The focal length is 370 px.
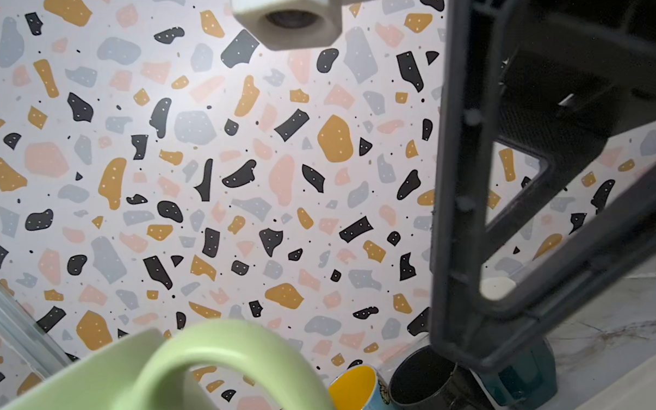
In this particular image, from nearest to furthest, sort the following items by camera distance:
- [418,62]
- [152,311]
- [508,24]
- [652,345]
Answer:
[508,24] → [652,345] → [418,62] → [152,311]

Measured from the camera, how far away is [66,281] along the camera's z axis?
0.608m

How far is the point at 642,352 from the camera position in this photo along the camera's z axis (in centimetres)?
32.3

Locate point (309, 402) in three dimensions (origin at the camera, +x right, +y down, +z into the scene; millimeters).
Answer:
(-3, 35, 65)

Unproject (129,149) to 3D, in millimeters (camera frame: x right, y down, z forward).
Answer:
(-305, -75, 590)

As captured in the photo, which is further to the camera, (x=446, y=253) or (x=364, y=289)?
(x=364, y=289)

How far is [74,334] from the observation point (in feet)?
2.024

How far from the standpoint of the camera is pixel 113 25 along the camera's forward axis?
1.888ft

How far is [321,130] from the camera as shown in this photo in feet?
1.930

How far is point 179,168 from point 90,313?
0.905 ft

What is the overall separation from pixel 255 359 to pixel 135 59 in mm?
622

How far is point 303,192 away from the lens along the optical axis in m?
0.597

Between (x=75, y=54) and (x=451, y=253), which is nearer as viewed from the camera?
(x=451, y=253)

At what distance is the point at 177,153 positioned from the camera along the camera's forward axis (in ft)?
1.938

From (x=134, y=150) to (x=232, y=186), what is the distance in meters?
0.156

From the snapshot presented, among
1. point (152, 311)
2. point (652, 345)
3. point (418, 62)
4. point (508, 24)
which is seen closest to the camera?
point (508, 24)

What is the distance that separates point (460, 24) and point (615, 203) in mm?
41

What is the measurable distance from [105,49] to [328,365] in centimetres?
57.9

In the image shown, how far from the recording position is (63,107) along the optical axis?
58.5 centimetres

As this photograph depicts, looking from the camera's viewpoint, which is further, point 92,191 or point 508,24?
point 92,191

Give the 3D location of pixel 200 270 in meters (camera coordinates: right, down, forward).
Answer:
(-0.210, 0.105, 0.609)

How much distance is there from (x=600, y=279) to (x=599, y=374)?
1.211 ft

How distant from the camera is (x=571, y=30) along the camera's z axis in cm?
6.5
